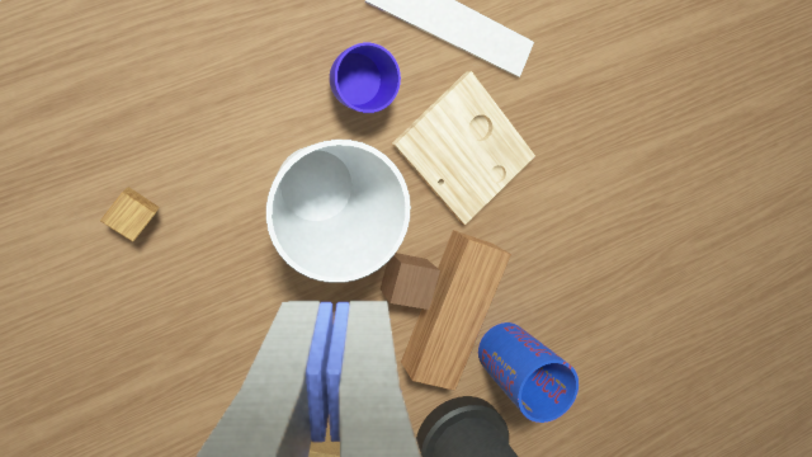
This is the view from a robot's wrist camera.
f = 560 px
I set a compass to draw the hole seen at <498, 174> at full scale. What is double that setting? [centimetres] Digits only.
1.5
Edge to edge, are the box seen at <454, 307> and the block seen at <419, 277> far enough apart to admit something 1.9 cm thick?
no
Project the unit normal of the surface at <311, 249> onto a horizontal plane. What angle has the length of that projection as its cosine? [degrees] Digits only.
7
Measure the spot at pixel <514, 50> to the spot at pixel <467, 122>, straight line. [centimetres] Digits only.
7.2
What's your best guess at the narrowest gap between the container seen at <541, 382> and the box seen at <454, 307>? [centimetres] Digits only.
2.6
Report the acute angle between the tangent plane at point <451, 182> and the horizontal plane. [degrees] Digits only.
0
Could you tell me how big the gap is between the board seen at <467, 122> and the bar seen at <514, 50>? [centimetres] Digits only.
1.4
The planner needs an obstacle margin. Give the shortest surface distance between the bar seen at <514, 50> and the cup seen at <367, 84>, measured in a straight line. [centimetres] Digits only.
3.4
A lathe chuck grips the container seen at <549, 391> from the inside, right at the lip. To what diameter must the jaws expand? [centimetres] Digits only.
5.0
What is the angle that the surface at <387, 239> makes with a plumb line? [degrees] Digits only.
7
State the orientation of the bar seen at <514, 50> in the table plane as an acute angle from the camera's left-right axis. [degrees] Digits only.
22
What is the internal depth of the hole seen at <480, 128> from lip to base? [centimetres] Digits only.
0.9
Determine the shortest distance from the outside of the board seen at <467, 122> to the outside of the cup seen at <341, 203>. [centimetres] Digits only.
3.7
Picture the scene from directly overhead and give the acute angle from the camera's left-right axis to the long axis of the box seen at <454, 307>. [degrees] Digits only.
68
